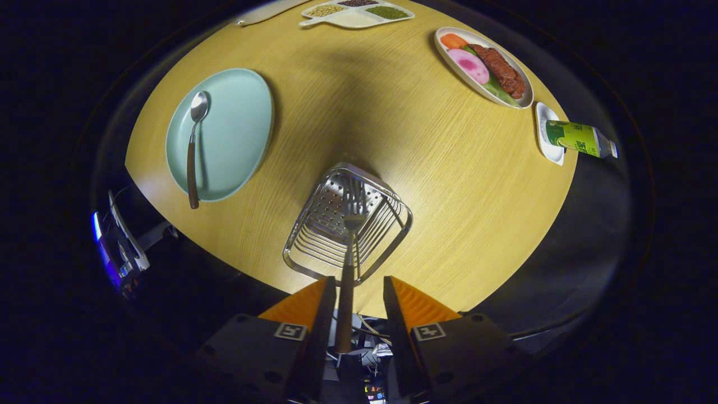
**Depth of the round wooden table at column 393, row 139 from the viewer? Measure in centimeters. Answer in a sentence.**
The estimated depth of the round wooden table at column 393, row 139 from the camera is 20.0 centimeters.

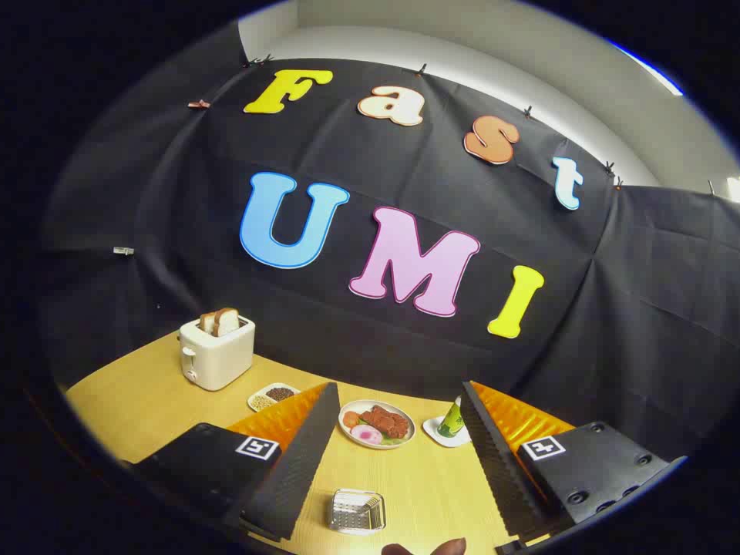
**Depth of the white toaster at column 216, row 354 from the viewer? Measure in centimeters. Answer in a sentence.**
The estimated depth of the white toaster at column 216, row 354 from the camera is 47.7 centimeters.

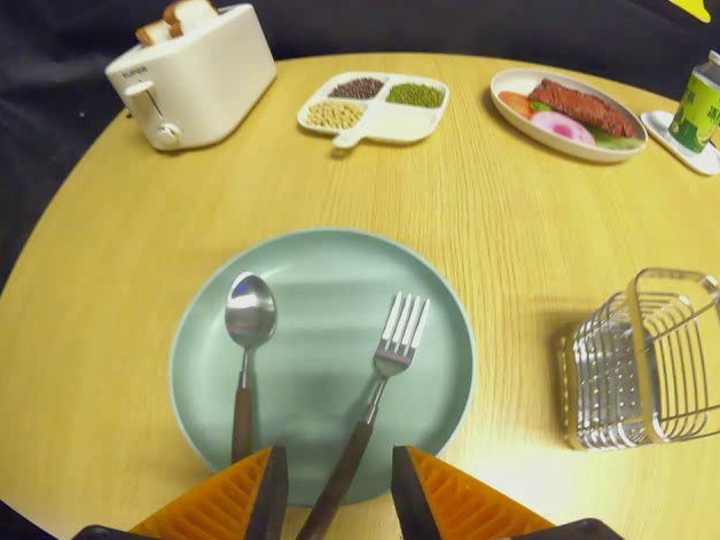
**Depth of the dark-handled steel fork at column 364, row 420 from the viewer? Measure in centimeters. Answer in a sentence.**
The estimated depth of the dark-handled steel fork at column 364, row 420 from the camera is 21.1 centimeters.

